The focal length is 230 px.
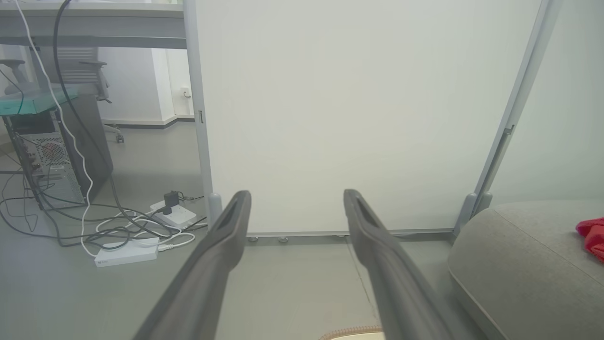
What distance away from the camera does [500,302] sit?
489mm

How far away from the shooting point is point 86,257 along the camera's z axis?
0.773 metres

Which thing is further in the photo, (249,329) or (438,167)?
(438,167)

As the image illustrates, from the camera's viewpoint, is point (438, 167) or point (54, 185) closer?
point (438, 167)

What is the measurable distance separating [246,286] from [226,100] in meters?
0.564

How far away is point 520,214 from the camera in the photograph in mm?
531

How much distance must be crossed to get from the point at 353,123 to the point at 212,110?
41.0cm

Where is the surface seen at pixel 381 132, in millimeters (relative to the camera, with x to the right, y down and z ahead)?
(252, -117, 735)

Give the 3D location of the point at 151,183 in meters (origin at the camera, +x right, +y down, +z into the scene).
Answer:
(-0.883, 0.078, 1.339)

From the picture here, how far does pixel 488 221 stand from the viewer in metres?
0.567

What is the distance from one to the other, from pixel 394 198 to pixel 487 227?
312 mm

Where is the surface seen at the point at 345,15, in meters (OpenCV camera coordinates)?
(0.112, -0.392, 0.597)

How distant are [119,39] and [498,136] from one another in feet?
4.162

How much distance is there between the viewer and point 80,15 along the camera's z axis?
568mm

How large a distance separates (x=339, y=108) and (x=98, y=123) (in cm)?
146.7

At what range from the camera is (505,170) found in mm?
849

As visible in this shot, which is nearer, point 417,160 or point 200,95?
point 200,95

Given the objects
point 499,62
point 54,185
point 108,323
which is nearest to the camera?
point 108,323

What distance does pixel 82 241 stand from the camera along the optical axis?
0.834m

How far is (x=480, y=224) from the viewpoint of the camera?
23.06 inches

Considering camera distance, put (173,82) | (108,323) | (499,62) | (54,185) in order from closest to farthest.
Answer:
(108,323) → (499,62) → (54,185) → (173,82)

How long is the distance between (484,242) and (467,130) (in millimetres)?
391

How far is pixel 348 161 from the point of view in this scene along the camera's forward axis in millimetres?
762
